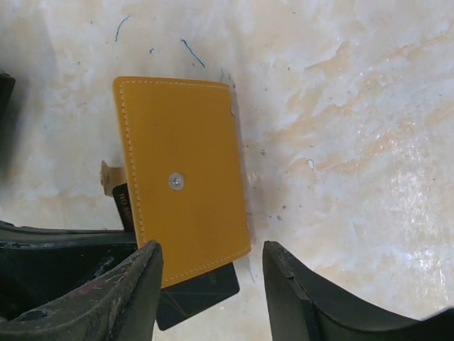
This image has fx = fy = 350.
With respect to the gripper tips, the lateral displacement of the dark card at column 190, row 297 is 14 millimetres left.
